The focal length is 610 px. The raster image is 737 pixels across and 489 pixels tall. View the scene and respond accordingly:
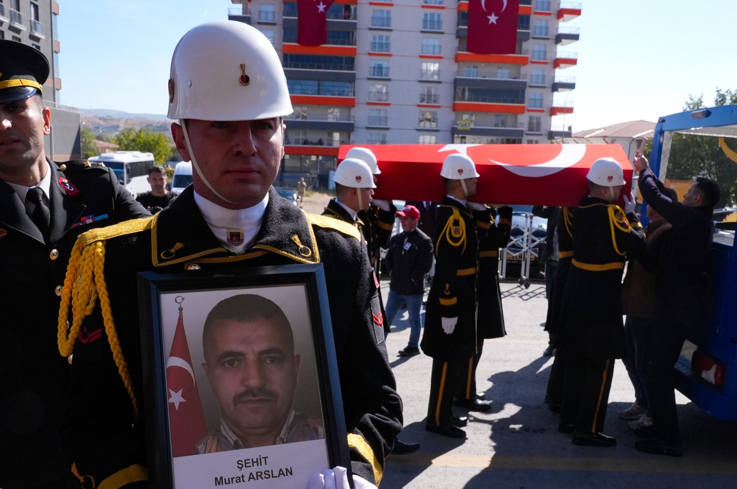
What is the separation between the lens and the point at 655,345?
4848 millimetres

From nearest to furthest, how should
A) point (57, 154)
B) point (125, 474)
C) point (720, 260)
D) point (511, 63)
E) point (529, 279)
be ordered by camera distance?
point (125, 474)
point (720, 260)
point (529, 279)
point (57, 154)
point (511, 63)

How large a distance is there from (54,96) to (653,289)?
42.3 metres

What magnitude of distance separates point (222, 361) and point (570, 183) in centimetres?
455

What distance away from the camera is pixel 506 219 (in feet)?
19.8

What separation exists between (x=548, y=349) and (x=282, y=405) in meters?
6.56

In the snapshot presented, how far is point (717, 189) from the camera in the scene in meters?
4.77

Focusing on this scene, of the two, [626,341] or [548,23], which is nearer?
[626,341]

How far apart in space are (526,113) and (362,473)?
55.5 meters

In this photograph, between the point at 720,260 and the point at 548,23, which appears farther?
the point at 548,23

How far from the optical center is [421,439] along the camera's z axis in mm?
5113

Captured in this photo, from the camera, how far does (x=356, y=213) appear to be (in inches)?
213

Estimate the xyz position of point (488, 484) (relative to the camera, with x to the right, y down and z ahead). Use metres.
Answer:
(0.86, 1.71, 4.35)

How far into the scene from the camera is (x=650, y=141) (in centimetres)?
3108

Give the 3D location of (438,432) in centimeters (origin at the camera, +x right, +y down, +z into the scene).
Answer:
(59, 160, 521)

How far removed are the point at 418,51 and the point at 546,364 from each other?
4860 cm

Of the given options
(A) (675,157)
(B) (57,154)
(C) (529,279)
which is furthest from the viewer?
(B) (57,154)

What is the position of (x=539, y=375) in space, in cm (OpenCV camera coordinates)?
(189, 144, 675)

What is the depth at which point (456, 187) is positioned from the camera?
17.0 ft

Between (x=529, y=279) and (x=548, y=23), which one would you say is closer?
(x=529, y=279)

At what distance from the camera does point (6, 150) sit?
2.16m

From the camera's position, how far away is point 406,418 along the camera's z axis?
18.2 feet

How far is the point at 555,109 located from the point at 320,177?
70.9 ft
